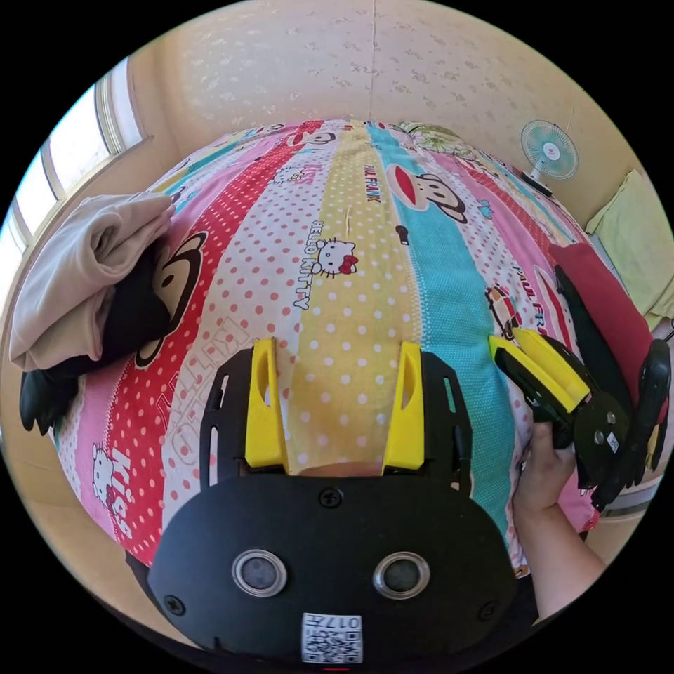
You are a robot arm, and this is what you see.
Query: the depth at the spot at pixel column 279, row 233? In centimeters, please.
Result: 20.5 centimeters
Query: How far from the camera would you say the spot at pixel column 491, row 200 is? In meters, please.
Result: 0.300 meters
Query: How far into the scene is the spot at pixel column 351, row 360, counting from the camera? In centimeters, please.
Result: 14.7 centimeters
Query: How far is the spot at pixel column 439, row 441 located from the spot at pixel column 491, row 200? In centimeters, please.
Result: 53.7 centimeters
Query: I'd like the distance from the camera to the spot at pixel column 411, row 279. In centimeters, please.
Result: 18.3 centimeters
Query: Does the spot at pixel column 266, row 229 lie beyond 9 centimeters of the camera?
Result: yes
